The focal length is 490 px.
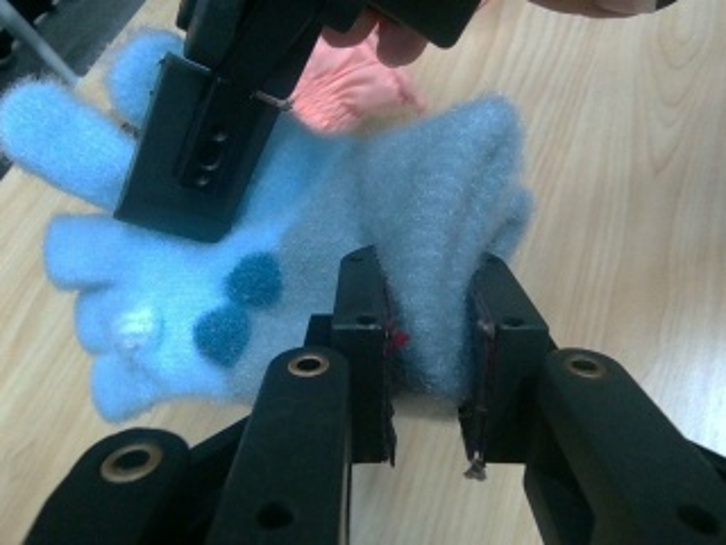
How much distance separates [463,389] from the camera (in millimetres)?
85

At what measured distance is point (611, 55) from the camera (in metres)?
0.294

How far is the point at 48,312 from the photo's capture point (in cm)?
32.1

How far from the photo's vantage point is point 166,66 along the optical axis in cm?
9.8

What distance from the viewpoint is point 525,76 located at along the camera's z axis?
304mm

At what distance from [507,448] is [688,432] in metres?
0.157

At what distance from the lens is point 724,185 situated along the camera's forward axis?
23.5 centimetres

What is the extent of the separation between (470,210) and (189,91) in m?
0.062

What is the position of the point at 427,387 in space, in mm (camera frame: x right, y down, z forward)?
(11, 20, 85)

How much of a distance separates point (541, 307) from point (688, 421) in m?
0.073

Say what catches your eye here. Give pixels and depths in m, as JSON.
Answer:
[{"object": "fuzzy blue glove", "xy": [345, 239], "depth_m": 0.102}]

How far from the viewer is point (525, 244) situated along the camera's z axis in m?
0.249

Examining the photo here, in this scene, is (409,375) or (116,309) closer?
(409,375)

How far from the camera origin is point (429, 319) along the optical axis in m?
0.085

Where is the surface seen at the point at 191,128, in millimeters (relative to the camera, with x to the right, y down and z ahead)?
(-36, -30, 104)

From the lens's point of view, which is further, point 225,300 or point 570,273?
point 570,273

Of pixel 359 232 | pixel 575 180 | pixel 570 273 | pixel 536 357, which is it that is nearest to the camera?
pixel 536 357

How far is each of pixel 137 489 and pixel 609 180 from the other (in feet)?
0.861
